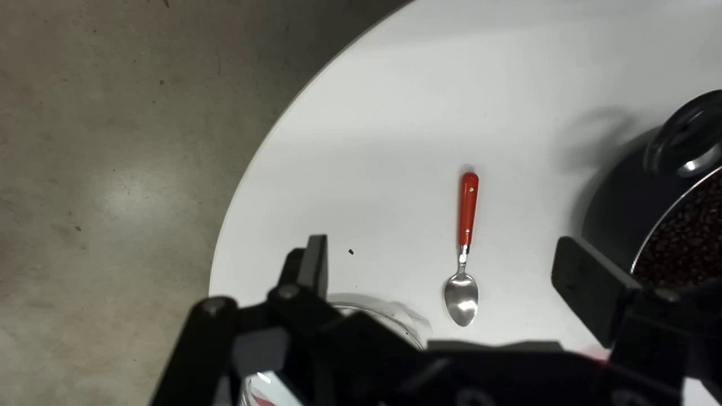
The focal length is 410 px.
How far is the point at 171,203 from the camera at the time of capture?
47.03 inches

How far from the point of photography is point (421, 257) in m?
0.472

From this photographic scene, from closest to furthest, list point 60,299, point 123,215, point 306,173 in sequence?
point 306,173 < point 123,215 < point 60,299

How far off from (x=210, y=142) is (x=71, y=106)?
0.348m

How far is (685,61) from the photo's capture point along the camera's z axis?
1.315 ft

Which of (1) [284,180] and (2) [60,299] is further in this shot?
(2) [60,299]

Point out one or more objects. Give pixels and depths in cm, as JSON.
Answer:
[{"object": "small spoon", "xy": [466, 217], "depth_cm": 44.5}]

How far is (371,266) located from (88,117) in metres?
0.979

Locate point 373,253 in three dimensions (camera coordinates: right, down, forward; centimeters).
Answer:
(1.5, 5.7, 46.4)

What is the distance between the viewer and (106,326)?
1.391 meters

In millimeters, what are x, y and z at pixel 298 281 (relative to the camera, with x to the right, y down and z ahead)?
(-18, 23, 124)

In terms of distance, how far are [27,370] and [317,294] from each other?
6.019ft

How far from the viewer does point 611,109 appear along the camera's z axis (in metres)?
0.415

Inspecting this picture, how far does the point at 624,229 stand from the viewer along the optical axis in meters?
0.394

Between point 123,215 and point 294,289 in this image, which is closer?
point 294,289

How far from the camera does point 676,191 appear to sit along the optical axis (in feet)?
1.141

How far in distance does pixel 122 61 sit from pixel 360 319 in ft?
3.786

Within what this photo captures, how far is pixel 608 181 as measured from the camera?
17.41 inches
